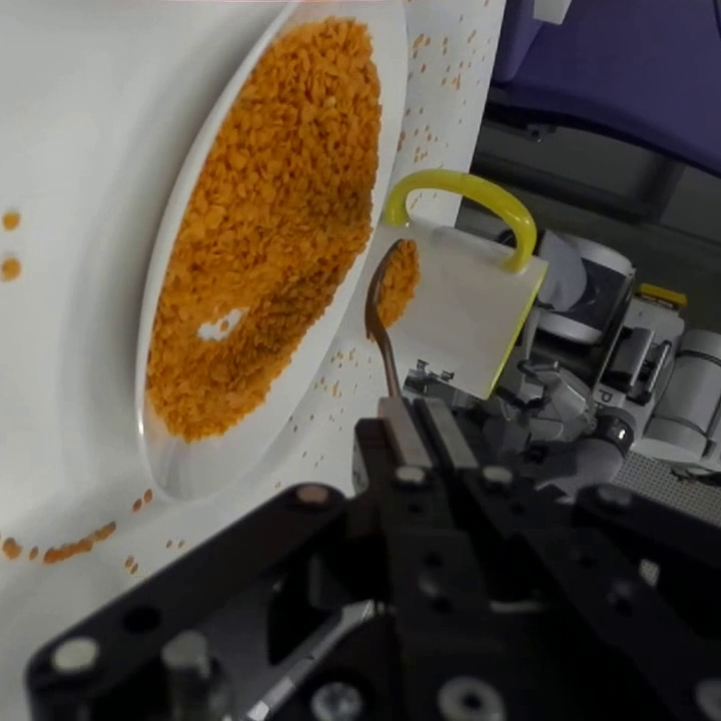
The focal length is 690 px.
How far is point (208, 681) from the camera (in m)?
0.086
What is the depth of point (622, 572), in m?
0.093
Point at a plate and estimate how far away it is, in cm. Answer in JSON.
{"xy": [196, 467], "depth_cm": 24.8}
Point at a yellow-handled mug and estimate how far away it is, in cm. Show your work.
Pixel: (455, 331)
Edge pixels: (461, 173), (472, 395)
Size in pixels = sqrt((472 - 461)^2 + (395 - 173)^2) = 222 px
Real size: about 11.3 cm
Depth = focal length * real size / size in pixels = 690 * 11.3 / 222 = 35.1 cm
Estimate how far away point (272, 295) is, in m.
0.251
